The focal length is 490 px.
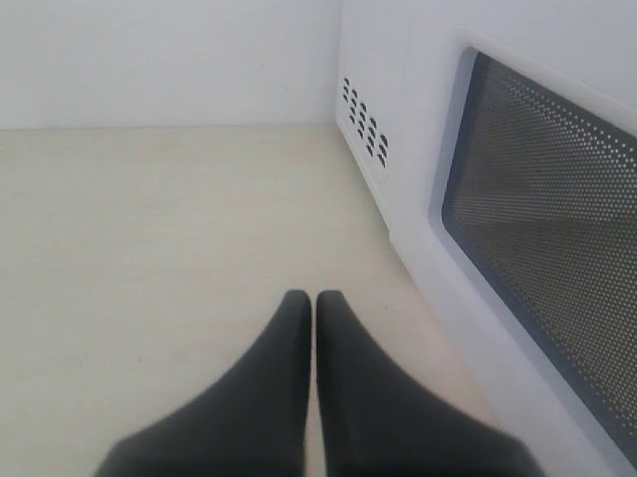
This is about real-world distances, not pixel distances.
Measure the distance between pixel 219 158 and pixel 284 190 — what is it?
10.7 centimetres

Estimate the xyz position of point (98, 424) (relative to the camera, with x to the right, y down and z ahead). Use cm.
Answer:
(-12.9, 10.9, 29.9)

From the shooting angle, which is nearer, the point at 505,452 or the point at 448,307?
the point at 505,452

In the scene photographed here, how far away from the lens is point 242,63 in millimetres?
602

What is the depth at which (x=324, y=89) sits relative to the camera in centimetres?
63.8

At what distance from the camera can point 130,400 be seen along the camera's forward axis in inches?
12.31

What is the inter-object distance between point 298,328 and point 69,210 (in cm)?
45.6

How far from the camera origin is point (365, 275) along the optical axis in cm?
41.6

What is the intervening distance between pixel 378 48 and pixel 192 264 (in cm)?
25.8

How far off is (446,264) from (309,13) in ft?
1.247

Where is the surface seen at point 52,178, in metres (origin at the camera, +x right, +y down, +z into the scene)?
(-0.283, -0.065, 0.529)

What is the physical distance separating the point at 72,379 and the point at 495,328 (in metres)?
0.266

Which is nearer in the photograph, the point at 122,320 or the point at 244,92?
the point at 122,320

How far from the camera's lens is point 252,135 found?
0.637 meters

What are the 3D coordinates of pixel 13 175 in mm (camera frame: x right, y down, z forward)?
(-327, -68, 533)

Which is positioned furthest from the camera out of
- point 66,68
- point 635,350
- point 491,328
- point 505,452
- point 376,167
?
point 66,68

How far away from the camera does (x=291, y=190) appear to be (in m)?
0.527

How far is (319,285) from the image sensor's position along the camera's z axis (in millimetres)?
404

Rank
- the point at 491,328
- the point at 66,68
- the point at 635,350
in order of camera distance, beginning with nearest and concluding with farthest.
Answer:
the point at 635,350
the point at 491,328
the point at 66,68

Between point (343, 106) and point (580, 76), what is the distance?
0.414 meters

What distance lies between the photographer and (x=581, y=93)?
0.205 metres

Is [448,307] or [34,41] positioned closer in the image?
[448,307]

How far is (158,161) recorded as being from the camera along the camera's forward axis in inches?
22.41
